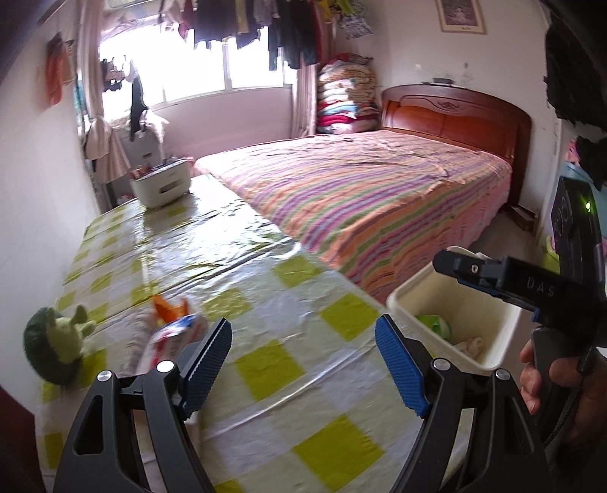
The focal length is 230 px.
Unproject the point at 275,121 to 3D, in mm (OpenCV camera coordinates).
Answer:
(-354, -1700, 2556)

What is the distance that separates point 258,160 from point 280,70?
2.312 meters

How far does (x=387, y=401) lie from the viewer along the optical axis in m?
0.169

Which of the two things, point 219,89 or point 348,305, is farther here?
point 219,89

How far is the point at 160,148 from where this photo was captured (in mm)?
1566

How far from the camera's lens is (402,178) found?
655mm

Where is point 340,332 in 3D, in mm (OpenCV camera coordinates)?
(40, 80, 240)

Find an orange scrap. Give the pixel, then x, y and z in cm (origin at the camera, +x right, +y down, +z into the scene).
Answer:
(169, 307), at (-16.1, 6.0, 24.3)

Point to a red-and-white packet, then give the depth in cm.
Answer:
[175, 338], 19.3 cm

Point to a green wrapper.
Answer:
(434, 324)

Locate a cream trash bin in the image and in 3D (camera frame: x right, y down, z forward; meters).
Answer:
(489,315), at (0.329, 0.102, 0.305)

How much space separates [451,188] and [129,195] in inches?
88.10

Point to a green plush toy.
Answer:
(57, 341)

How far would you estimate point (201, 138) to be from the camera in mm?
2176

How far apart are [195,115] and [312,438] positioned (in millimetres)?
2784

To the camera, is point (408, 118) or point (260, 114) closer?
point (408, 118)

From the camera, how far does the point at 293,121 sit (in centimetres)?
261.4

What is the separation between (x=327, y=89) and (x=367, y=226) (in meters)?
2.671

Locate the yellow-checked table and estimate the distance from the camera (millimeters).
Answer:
[266, 364], 212 millimeters

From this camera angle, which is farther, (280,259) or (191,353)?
(280,259)

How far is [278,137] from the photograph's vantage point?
267.8cm

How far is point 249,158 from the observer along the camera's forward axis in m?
1.038

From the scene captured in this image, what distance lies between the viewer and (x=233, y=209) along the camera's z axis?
0.538 m
